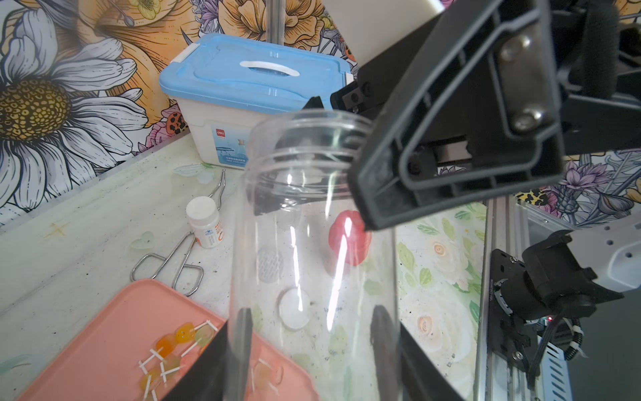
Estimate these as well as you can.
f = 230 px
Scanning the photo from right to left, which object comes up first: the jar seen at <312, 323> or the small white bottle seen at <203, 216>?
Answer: the jar
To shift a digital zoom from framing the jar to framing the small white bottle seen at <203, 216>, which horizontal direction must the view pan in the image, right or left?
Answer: left
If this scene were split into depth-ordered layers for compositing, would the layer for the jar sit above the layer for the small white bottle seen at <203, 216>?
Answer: yes
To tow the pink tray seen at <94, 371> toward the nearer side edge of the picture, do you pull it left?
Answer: yes
